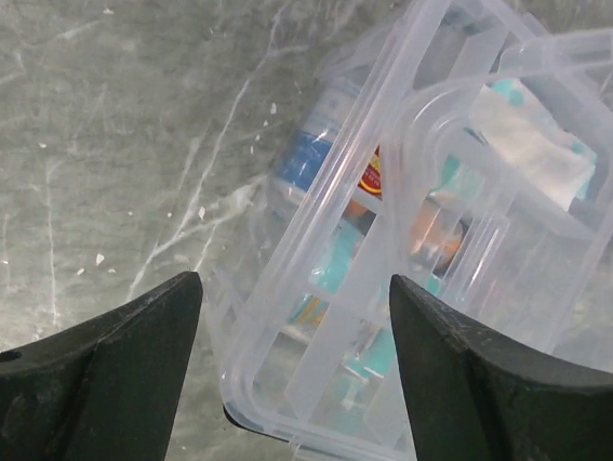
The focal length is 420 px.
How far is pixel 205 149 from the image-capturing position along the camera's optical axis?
269 mm

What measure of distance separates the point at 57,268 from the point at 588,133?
30.5cm

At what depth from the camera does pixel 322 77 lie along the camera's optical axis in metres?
0.288

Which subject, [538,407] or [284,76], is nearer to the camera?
[538,407]

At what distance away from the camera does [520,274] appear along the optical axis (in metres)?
0.206

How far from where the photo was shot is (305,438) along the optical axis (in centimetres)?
18.2

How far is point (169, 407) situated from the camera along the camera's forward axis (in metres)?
0.116

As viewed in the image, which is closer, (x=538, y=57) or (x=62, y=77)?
(x=538, y=57)

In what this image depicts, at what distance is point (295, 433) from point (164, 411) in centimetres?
8.4

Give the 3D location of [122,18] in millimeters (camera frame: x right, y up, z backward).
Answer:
(-105, 121, -242)

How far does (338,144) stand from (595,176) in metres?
0.145

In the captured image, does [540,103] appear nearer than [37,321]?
Yes

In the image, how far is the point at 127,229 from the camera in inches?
10.28

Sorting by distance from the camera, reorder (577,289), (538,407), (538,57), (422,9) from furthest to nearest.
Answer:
(577,289) → (538,57) → (422,9) → (538,407)

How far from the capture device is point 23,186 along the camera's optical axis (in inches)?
9.40

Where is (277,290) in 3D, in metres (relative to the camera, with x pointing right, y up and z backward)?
(-0.011, -0.024, -0.167)

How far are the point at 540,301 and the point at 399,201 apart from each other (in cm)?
9.7

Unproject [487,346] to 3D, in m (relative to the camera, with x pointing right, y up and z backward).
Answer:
(0.036, -0.023, -0.083)

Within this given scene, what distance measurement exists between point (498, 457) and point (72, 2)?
0.923 feet

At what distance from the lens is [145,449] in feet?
0.330

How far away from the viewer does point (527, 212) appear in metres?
0.202

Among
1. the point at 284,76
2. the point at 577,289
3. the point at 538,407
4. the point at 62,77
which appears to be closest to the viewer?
the point at 538,407

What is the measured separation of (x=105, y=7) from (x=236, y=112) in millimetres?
92
